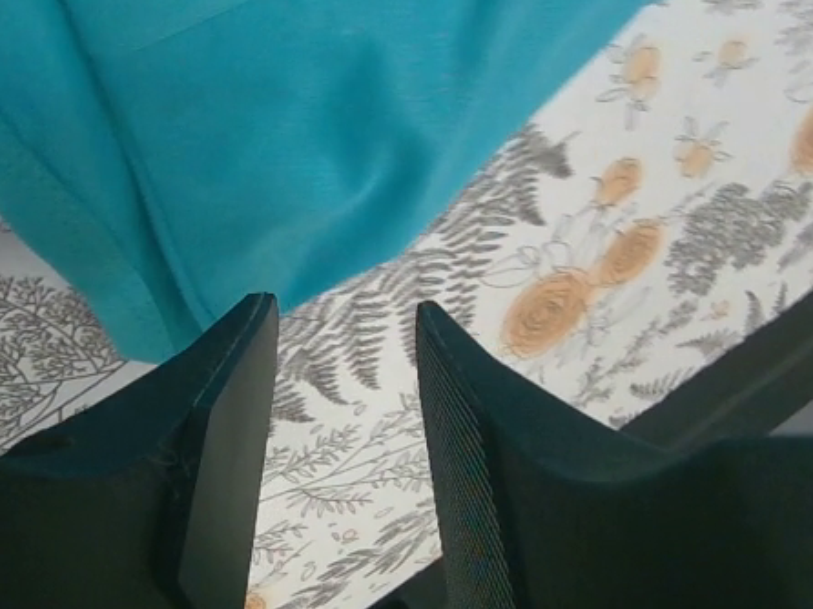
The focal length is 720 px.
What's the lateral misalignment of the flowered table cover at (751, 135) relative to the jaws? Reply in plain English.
0.157m right, roughly.
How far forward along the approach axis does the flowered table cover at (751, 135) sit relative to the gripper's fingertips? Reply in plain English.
Looks like 0.121m.
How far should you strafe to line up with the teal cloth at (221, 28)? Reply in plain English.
0.025m left or so.
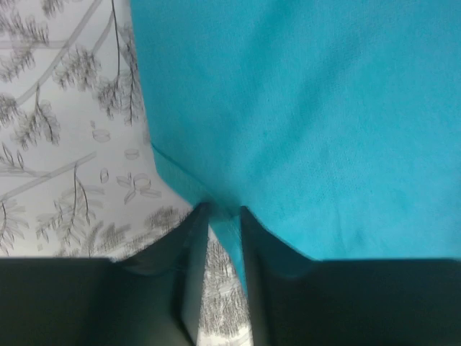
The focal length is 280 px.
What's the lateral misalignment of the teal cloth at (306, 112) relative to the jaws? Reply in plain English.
0.039m right, roughly.
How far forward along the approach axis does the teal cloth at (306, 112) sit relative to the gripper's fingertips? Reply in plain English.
Looks like 0.024m.
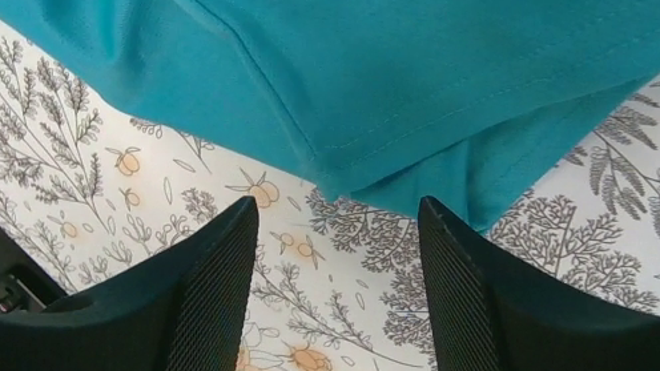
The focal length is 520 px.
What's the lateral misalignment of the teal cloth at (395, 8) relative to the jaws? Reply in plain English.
0.017m right, roughly.
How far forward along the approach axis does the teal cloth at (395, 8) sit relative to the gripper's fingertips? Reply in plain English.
Looks like 0.043m.
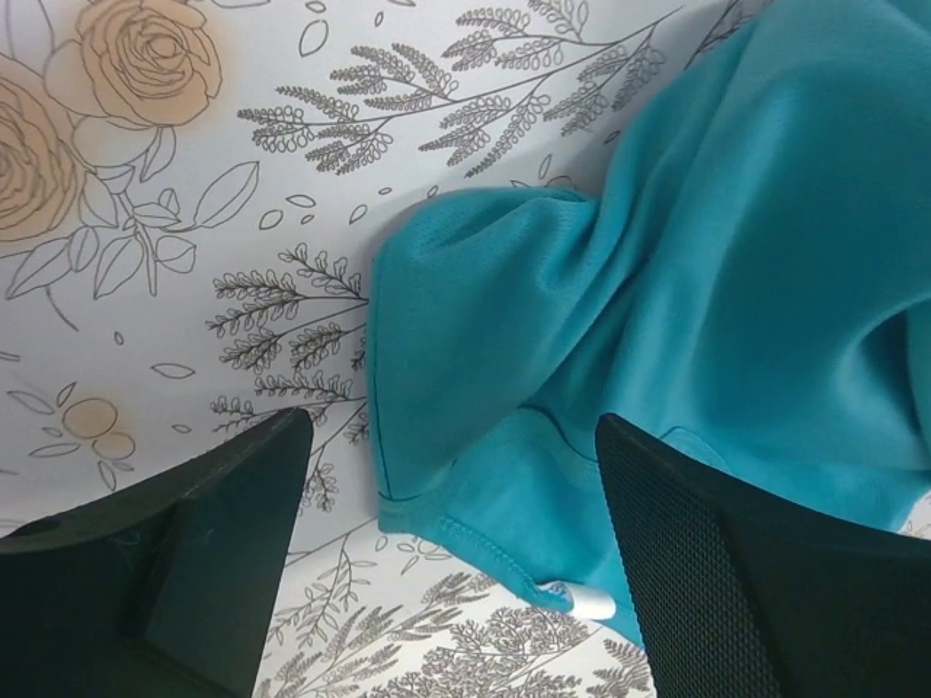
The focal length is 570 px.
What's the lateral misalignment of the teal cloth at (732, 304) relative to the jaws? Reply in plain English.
0.074m right, roughly.
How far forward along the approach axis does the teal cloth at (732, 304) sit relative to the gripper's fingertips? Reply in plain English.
Looks like 0.023m.
